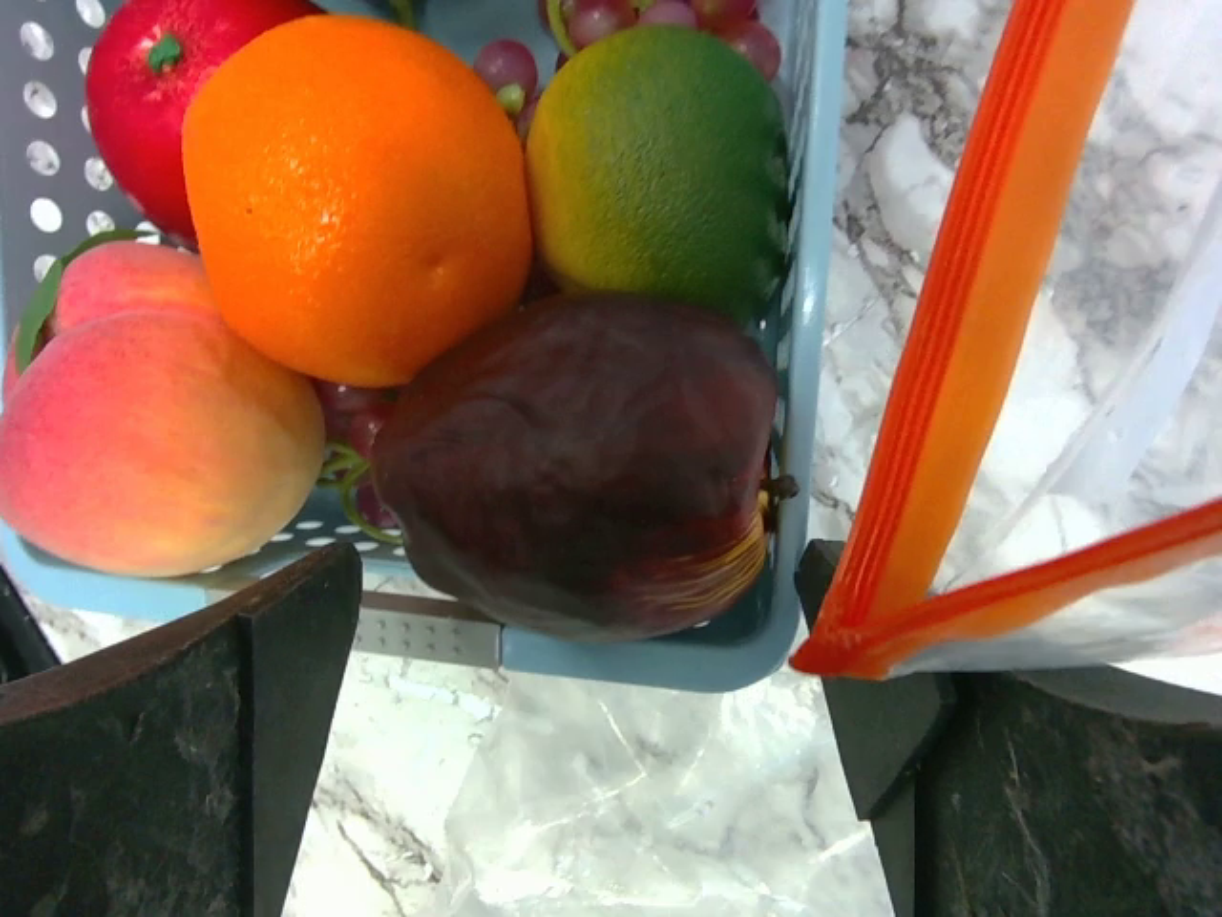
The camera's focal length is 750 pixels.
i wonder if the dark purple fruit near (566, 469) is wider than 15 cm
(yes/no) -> no
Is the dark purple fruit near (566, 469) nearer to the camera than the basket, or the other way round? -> dark purple fruit
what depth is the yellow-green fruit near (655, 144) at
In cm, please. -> 15.7
